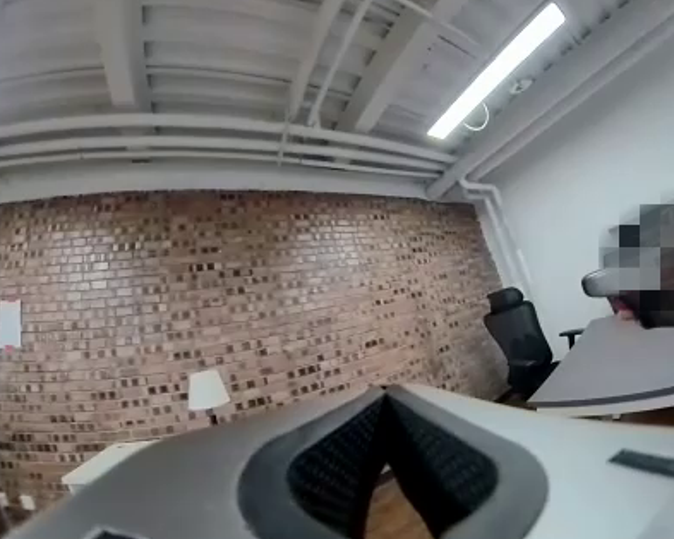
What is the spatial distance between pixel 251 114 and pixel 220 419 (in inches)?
83.43

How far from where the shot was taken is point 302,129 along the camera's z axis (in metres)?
1.610

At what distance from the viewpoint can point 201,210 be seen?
170.9cm

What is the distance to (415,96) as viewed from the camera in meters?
1.867

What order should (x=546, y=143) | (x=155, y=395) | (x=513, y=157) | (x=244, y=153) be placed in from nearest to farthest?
(x=155, y=395) → (x=244, y=153) → (x=546, y=143) → (x=513, y=157)

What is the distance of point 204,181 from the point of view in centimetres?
176.0

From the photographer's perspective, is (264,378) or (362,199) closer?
(264,378)

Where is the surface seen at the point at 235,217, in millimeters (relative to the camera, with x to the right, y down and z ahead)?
(-726, -367, 1787)

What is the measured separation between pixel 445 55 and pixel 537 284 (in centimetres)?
235.3

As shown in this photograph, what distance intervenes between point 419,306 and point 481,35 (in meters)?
2.188

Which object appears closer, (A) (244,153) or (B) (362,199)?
(A) (244,153)

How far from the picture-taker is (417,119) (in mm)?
2137

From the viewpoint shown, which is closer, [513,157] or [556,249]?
[556,249]

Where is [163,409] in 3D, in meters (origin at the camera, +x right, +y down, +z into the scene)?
(-1.007, 0.801, 1.277)

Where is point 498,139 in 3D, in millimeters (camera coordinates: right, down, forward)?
(1390, -1140, 1844)

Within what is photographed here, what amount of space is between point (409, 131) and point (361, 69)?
916mm

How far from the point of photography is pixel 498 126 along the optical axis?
186.0cm

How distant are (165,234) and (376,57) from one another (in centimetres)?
183.4

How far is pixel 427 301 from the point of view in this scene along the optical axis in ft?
7.176

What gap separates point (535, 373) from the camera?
1474 millimetres

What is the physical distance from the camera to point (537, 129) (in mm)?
1612

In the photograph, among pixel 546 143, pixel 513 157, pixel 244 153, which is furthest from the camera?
pixel 513 157

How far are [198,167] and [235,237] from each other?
64.0 centimetres
